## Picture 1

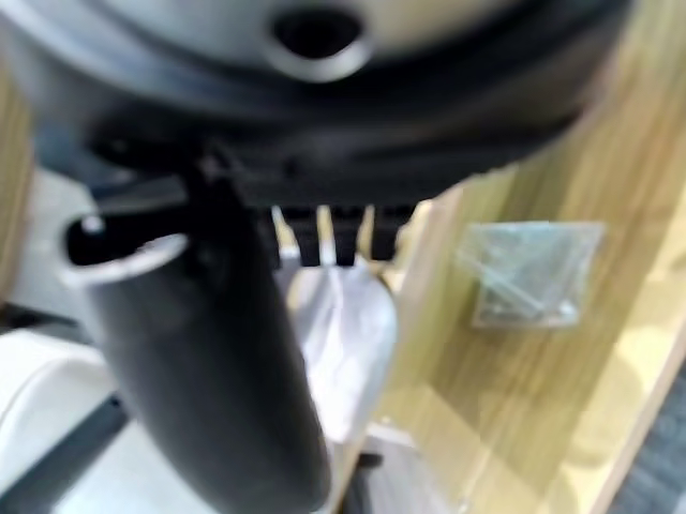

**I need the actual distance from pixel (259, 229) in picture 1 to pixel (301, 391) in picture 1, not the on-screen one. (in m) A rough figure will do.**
Around 0.04m, point to point.

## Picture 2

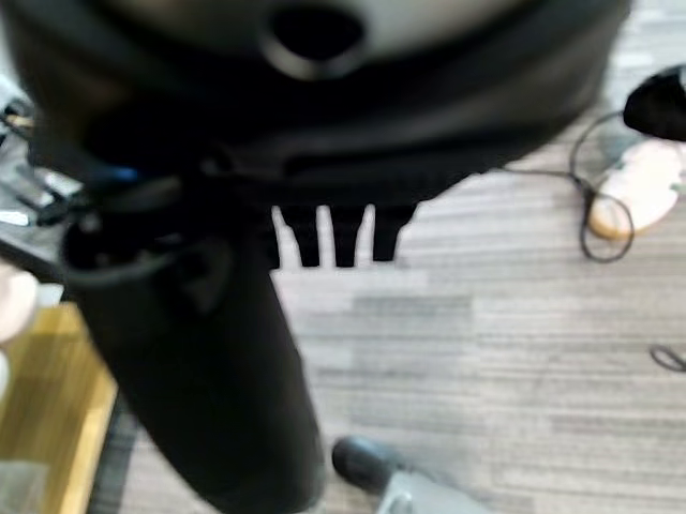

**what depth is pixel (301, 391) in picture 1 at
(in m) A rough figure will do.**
That's 0.08m.

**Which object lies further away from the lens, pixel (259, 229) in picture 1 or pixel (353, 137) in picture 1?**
The farther one is pixel (259, 229) in picture 1.

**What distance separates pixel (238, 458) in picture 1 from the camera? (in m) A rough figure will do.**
About 0.08m.

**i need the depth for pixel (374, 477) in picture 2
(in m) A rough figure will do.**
Maybe 0.46m.

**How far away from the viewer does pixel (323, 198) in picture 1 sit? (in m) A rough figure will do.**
I'd estimate 0.07m.

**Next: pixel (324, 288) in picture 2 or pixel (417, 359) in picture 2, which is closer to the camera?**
pixel (417, 359) in picture 2

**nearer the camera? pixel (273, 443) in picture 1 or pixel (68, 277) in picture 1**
Pixel (68, 277) in picture 1 sits closer.

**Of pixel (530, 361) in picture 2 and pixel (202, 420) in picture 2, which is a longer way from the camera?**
Pixel (530, 361) in picture 2 lies farther out.

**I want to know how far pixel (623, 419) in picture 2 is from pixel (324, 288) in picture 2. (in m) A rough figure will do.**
About 0.48m.

